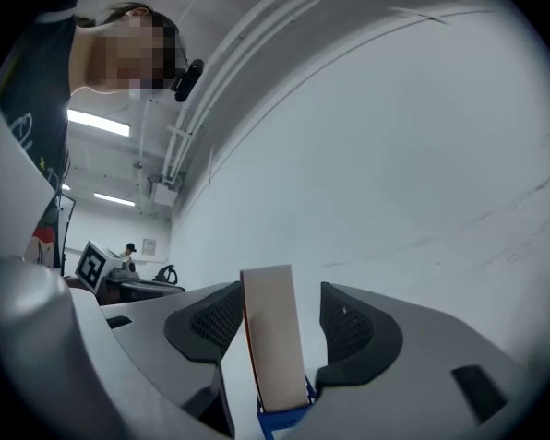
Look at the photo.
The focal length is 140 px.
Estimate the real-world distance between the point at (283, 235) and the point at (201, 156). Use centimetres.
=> 240.2 centimeters
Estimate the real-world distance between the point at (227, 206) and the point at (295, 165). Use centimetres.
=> 67.5 centimeters
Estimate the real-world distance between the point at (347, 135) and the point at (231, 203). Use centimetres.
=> 87.1 centimeters
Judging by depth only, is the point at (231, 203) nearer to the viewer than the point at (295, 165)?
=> no
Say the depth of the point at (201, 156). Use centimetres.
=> 219.2 centimeters
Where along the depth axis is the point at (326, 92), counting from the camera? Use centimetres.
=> 55.1 centimeters
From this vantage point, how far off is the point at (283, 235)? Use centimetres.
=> 60.4 centimeters
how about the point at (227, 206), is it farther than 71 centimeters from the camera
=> yes
